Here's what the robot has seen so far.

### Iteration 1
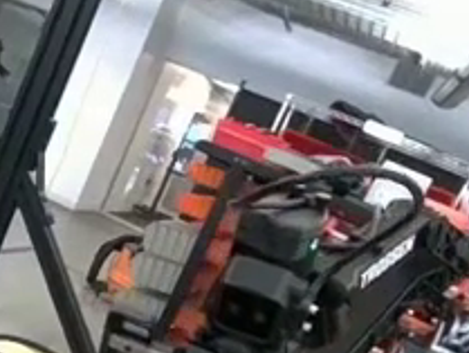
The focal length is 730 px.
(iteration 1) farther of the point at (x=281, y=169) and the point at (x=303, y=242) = point at (x=281, y=169)

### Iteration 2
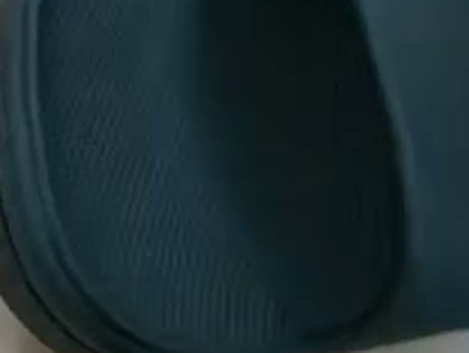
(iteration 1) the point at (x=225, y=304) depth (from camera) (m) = 0.53
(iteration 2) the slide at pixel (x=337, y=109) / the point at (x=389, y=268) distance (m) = 0.03
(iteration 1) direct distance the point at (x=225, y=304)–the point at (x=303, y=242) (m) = 0.07
